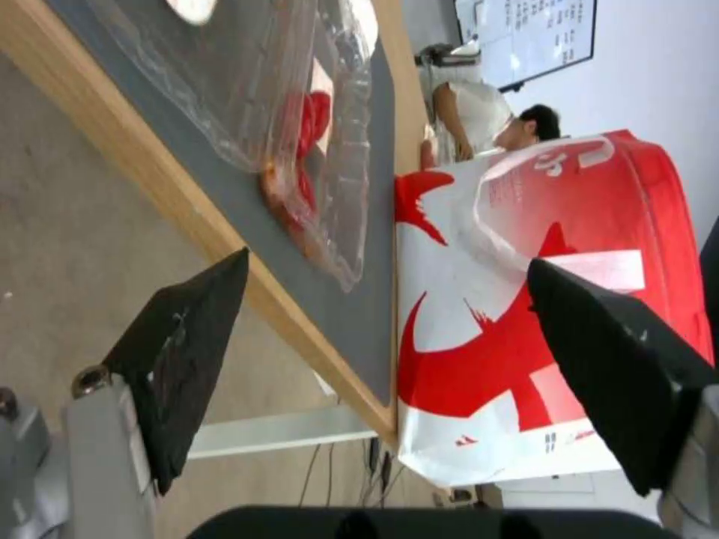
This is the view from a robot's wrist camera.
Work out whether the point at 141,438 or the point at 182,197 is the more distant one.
The point at 182,197
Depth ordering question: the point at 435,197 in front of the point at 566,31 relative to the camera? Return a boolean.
True
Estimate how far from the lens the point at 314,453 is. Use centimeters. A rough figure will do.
About 162 centimeters
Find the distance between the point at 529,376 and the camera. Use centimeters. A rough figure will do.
About 33 centimeters
